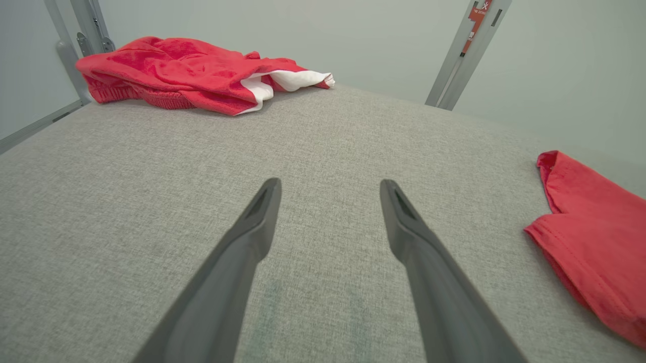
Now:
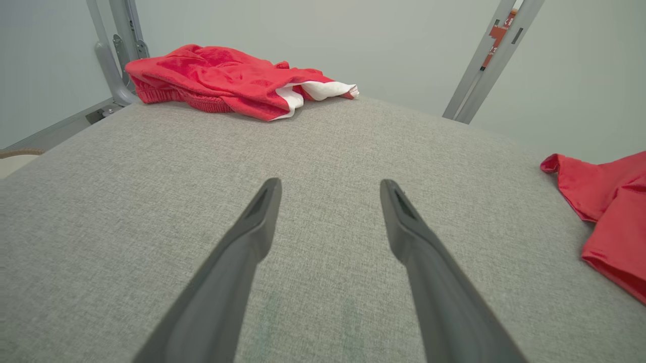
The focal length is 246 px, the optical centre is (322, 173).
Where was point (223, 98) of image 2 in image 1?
[182, 92]
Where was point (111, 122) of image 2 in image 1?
[61, 125]
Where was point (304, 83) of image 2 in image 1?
[272, 73]
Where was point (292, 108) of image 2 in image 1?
[260, 100]
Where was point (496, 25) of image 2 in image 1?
[475, 7]
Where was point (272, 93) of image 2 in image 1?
[237, 84]
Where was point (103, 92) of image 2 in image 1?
[70, 94]
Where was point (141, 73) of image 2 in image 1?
[90, 69]
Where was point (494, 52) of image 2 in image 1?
[473, 37]
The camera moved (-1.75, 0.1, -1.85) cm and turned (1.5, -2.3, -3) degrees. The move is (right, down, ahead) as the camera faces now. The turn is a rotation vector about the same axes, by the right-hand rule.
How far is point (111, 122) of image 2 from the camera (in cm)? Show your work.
Match in image 1: (61, 125)
Lens distortion: too large to triangulate
Depth by eye ≈ 26.8 cm
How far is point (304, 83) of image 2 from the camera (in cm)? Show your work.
Match in image 1: (272, 73)
Lens distortion: small
With the camera's turn undone = (272, 73) rotated by (-1.5, 2.3, 3) degrees = (288, 79)
Shift in x = 288 − 304 = -16 px
Pixels from centre = 288 − 322 = -34 px
Depth = (focal length × move right − pixels from centre × move ahead) / shift = (246 × (-1.75) − (-34) × (-1.85)) / (-16) = (-430.5 − 62.9) / (-16) = -493.4 / (-16) = 30.8 cm
